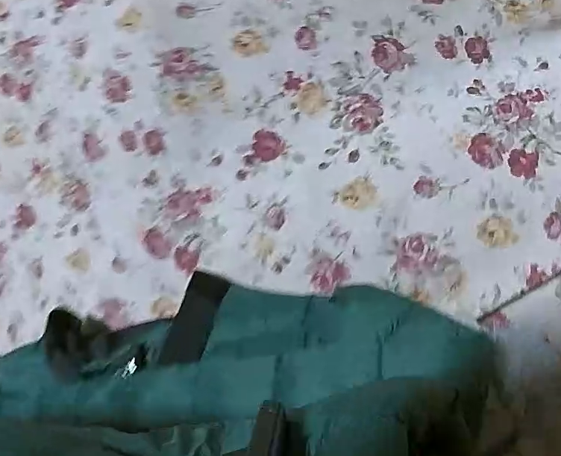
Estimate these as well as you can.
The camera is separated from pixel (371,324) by 23.8 cm.
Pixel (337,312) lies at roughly 26.5 cm from the camera.
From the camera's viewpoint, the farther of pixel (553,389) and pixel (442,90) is pixel (442,90).
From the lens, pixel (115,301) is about 38.8 cm away.
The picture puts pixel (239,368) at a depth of 23.7 cm.
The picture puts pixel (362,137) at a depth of 32.7 cm.
